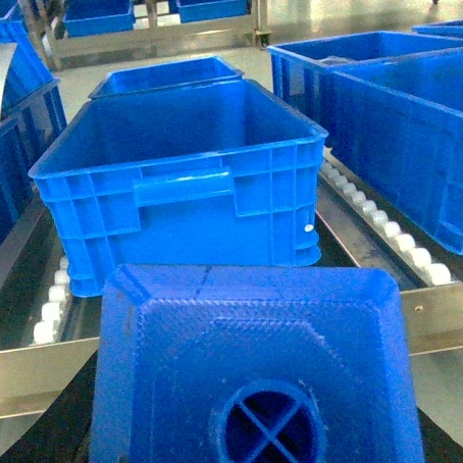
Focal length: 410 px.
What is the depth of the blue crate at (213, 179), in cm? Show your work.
True size ≈ 29.4 cm
Opposite edges: (46, 204), (319, 164)
Apparent size = sqrt((319 - 46)^2 + (204 - 164)^2) = 276 px
Depth = focal length * true size / apparent size = 410 * 29.4 / 276 = 43.7 cm
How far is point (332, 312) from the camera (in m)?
0.061
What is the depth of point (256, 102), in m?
0.717
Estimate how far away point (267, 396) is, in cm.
6.1
